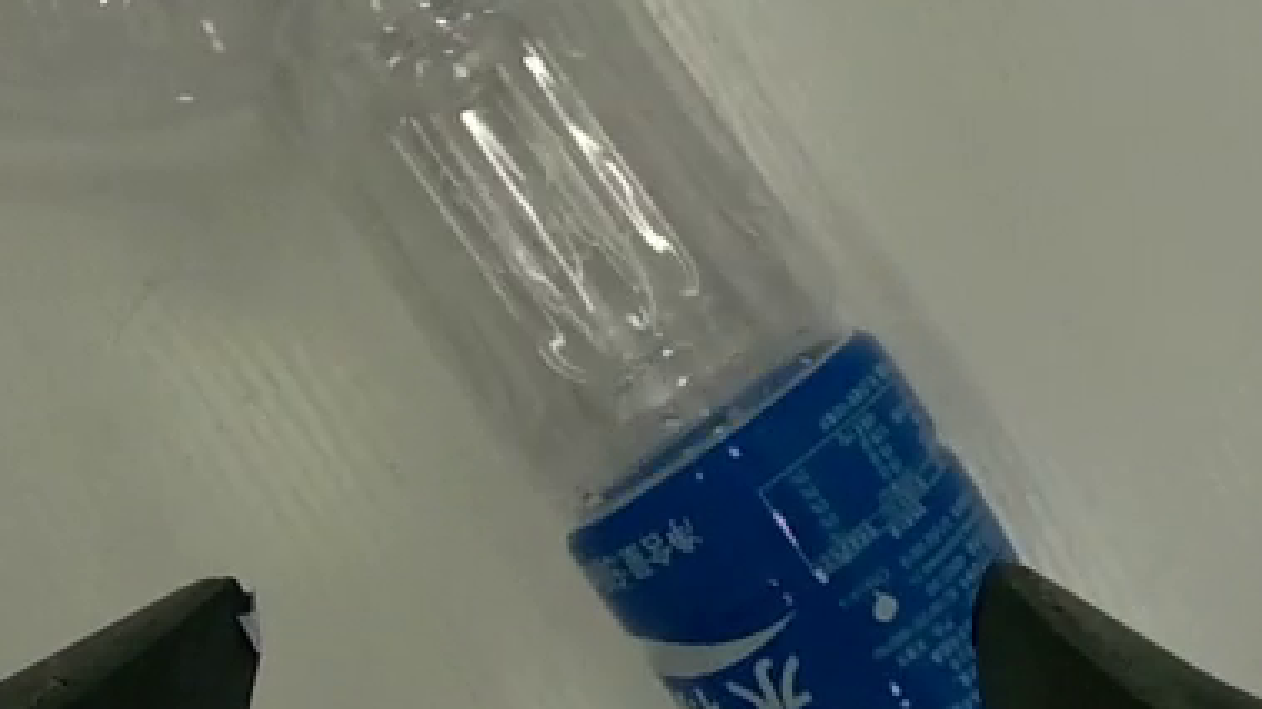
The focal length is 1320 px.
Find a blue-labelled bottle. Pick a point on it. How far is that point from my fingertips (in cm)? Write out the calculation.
Where the fingertips would meet: at (613, 599), depth: about 14.9 cm
Blue-labelled bottle: at (780, 527), depth: about 20.4 cm
Forward = object depth - fingertip depth = 20.4 - 14.9 = 5.5 cm
Right of the fingertips: about 2.4 cm
Down from the fingertips: about -0.4 cm
Total distance = sqrt(forward^2 + right^2 + down^2) = sqrt(5.5^2 + 2.4^2 + (-0.4)^2) = 6.0 cm
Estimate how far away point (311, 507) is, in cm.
26.9
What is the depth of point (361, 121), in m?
0.261
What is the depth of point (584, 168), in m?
0.258
